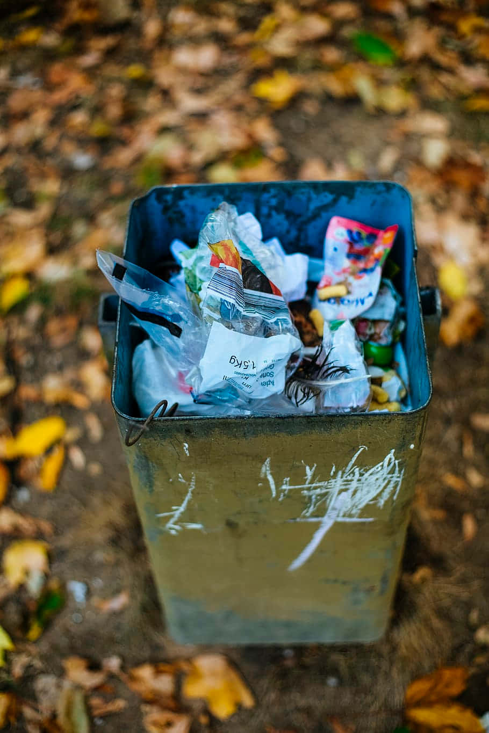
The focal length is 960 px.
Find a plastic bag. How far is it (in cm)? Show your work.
Pixel: (241, 323)
Edges: (222, 204), (254, 398)
Size in the image = √((254 - 222)² + (398 - 204)²) = 197 px
Actual size ≈ 19.0 cm
Distance from the camera = focal length · actual size / size in the image = 960 · 19.0 / 197 = 92.6 cm
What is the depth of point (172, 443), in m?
0.909
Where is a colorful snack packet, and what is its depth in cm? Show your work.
Pixel: (351, 267)
Edges: (334, 319), (366, 224)
Size in the image = √((366 - 334)² + (319 - 224)²) = 100 px
Actual size ≈ 11.2 cm
Distance from the camera = focal length · actual size / size in the image = 960 · 11.2 / 100 = 107.5 cm
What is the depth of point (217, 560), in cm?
109.9
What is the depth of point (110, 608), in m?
1.350
